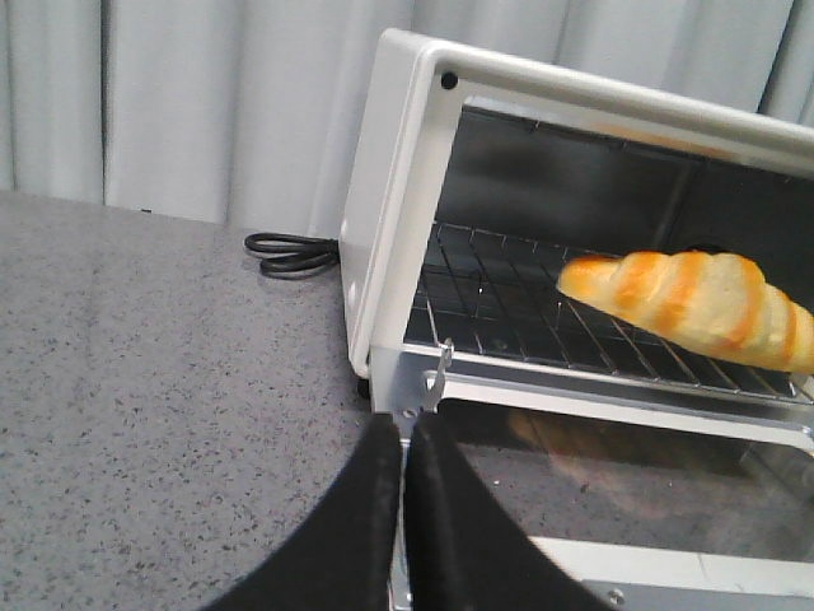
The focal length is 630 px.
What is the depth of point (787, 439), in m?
0.36
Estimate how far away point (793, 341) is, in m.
0.34
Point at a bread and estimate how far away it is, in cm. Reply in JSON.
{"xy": [710, 304], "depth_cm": 33.5}
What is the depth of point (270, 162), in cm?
58.7
